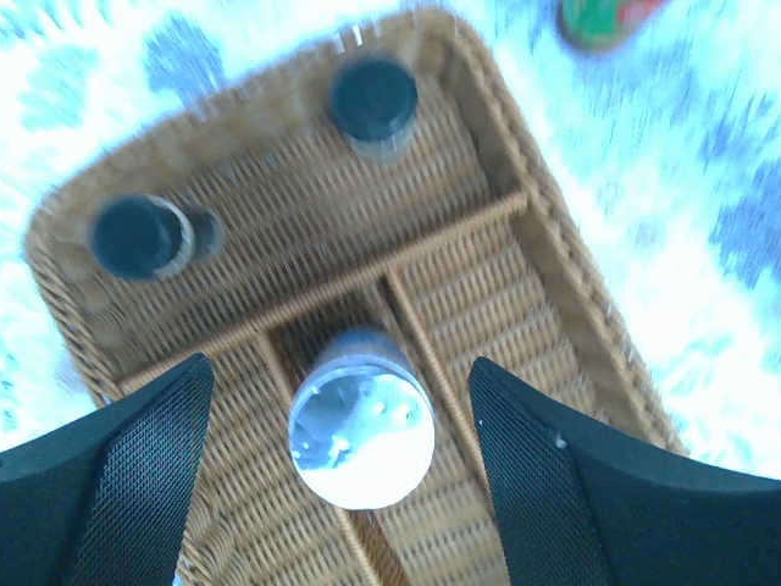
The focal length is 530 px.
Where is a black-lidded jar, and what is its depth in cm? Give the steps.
Pixel: (375, 94)
Endpoints: (330, 107), (416, 107)
Size in the image = 416 - 330 = 86 px
Actual size: about 3.9 cm
Depth = focal length * actual size / size in the image = 530 * 3.9 / 86 = 24.0 cm
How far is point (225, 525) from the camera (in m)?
0.35
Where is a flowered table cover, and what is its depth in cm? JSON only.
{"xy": [698, 127], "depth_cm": 34.7}
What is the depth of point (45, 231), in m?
0.30
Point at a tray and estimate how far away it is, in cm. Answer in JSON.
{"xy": [421, 244], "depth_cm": 29.4}
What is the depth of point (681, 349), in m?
0.35
